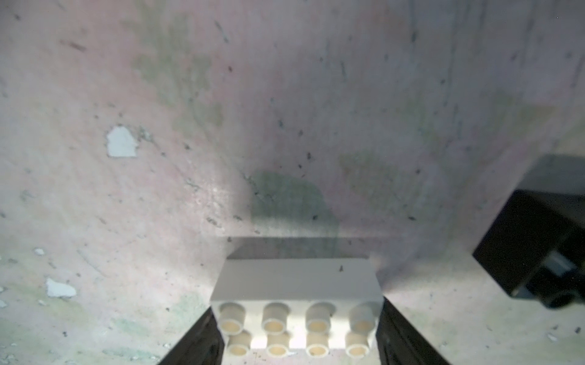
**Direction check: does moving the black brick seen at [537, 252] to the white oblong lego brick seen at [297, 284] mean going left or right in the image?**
left

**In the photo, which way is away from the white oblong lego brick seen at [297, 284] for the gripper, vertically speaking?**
down

